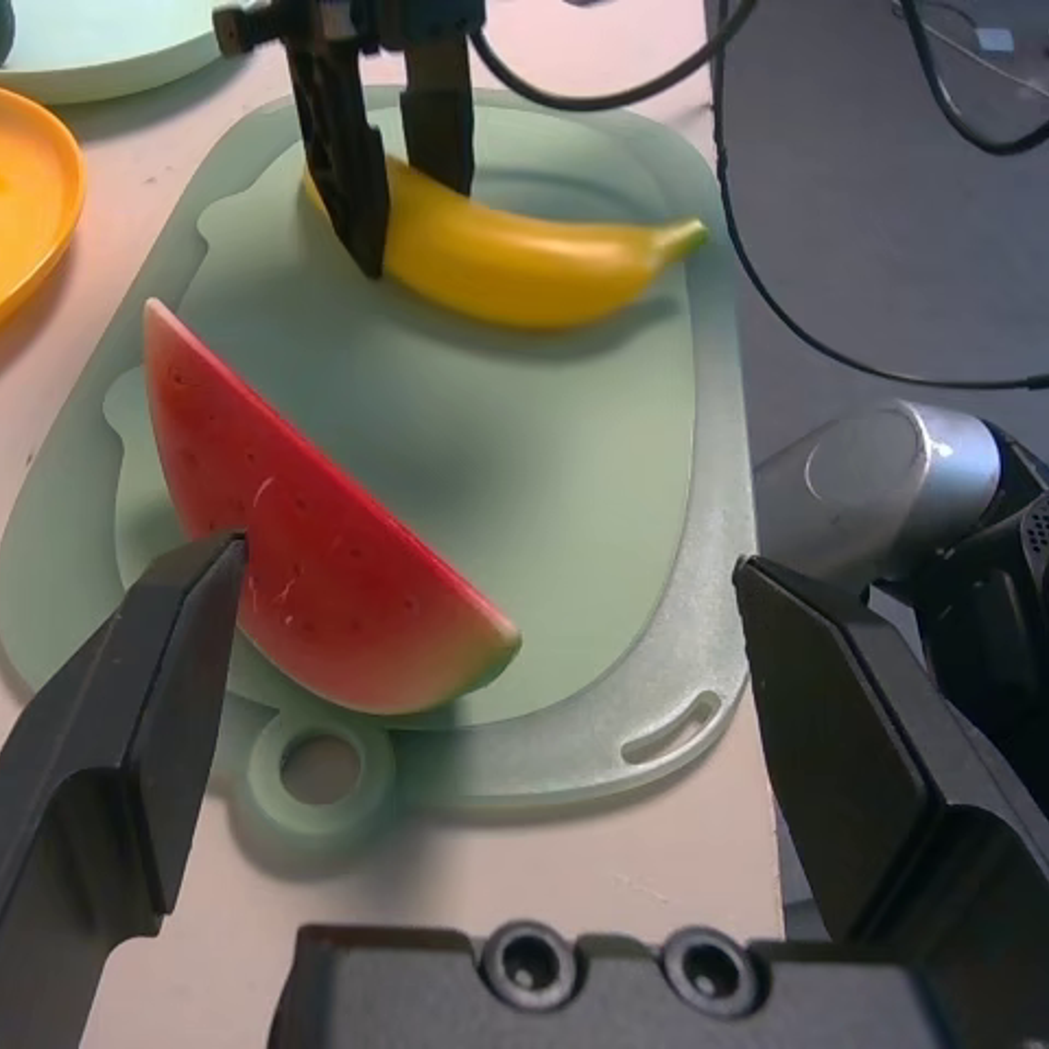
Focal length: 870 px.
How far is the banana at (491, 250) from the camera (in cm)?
29.8
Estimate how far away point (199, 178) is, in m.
0.353
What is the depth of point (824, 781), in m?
0.097
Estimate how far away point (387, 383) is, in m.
0.278
